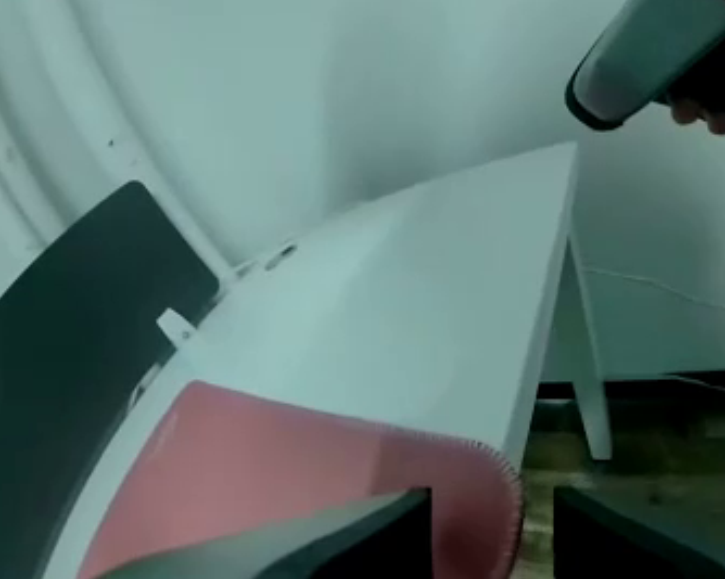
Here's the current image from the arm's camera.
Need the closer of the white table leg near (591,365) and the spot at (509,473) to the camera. the spot at (509,473)
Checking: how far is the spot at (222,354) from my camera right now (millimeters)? 392 millimeters
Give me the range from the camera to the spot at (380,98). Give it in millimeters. 519 millimeters
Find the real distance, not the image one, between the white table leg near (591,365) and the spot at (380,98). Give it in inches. 24.5 inches
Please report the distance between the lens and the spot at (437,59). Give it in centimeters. 43.8 centimeters
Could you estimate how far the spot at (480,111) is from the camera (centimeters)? 45.3 centimeters
